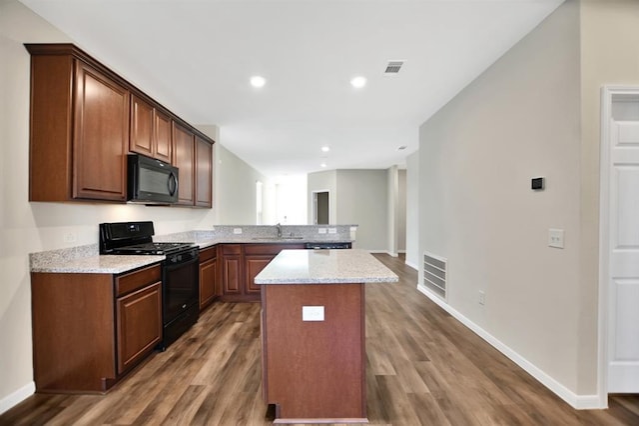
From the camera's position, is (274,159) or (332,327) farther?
(274,159)

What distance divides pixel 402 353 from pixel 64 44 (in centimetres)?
354

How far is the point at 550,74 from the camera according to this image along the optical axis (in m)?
2.03

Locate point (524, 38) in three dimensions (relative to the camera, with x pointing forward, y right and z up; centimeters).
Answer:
(225, 165, 140)

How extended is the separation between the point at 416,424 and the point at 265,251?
9.21 feet

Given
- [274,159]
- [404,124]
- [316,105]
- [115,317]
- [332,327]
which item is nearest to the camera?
[332,327]

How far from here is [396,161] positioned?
7.36m

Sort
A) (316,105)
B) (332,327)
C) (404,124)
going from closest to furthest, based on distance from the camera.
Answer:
(332,327)
(316,105)
(404,124)

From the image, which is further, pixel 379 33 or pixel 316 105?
pixel 316 105

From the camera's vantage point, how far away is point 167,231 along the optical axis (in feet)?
12.0

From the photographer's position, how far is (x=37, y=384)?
6.56 ft

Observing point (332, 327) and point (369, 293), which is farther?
point (369, 293)

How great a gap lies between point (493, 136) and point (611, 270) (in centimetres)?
140

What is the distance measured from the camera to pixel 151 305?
2422mm

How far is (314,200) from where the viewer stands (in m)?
9.97

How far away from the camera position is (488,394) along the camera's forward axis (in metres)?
1.97

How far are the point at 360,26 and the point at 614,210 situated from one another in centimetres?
216

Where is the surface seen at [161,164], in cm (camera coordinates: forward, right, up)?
(293, -166, 51)

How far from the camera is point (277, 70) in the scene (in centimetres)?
271

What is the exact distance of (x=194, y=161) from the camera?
3820 millimetres

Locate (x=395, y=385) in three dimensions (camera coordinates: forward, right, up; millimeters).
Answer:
(2076, 567, -1278)

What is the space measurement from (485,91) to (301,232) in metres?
3.02

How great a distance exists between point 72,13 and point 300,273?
2.41 metres
